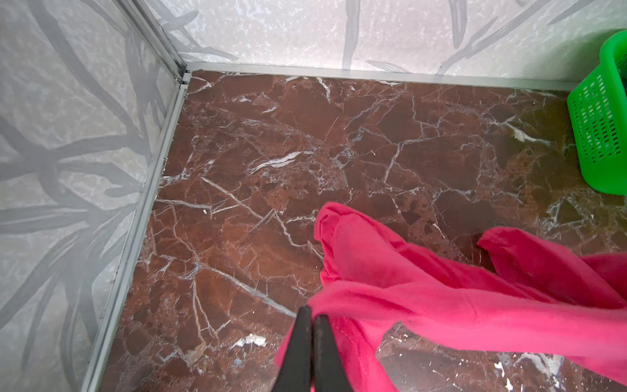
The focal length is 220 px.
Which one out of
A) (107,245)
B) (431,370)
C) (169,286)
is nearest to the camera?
(431,370)

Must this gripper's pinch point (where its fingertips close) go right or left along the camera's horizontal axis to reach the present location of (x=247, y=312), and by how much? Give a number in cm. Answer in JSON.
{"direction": "left", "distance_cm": 10.2}

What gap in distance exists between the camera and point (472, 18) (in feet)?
1.24

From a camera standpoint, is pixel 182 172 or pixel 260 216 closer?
pixel 260 216

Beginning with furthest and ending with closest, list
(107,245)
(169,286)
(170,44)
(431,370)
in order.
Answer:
(170,44) > (107,245) > (169,286) > (431,370)

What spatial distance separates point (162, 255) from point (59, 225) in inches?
5.51

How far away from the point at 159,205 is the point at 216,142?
14.8 centimetres

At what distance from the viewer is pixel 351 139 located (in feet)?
1.39

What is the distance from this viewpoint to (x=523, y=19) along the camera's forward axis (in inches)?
14.68

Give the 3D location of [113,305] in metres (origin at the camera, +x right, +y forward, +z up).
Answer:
(-0.355, 0.391, -0.184)

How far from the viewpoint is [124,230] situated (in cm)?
42.8

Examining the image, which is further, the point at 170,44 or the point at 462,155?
the point at 170,44

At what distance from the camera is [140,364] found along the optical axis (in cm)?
32.9

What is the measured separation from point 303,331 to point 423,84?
0.51 metres

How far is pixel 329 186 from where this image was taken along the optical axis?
0.40 metres

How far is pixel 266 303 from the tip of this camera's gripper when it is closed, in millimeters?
285

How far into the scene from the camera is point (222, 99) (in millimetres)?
459

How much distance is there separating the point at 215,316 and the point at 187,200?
0.635ft

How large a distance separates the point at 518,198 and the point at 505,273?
0.14m

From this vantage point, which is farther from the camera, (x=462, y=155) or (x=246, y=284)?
(x=462, y=155)

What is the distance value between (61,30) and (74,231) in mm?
273

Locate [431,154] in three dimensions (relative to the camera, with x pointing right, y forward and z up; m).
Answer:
(0.222, 0.409, 0.071)

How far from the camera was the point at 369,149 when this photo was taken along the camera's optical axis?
41.6 cm

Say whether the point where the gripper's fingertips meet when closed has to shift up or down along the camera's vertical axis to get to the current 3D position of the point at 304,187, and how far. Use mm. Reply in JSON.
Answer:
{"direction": "up", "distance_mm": 64}

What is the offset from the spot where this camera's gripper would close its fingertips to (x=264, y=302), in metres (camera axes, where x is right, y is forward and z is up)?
(-0.075, 0.254, -0.107)

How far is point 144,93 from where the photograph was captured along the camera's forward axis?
452 mm

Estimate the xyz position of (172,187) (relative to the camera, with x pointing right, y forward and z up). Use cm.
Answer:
(-25.9, 40.7, 1.4)
